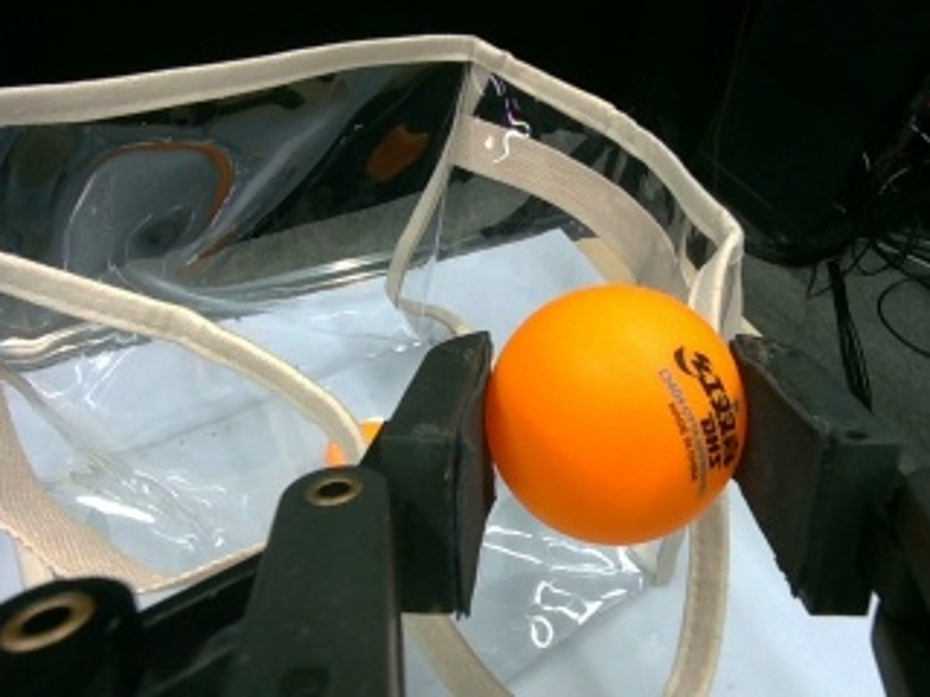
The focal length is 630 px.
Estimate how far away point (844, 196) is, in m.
1.577
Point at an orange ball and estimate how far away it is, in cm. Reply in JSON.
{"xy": [614, 413], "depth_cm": 8.2}
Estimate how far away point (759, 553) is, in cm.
34.6
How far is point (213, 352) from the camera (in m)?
0.163
